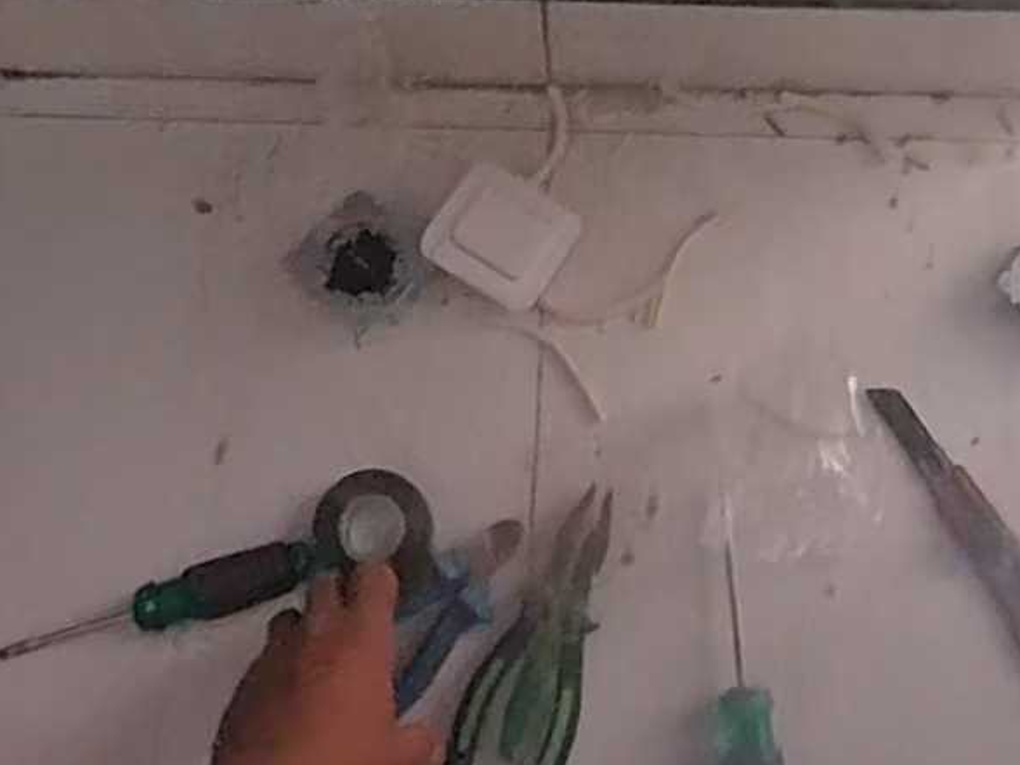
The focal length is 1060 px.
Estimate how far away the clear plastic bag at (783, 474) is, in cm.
62.6
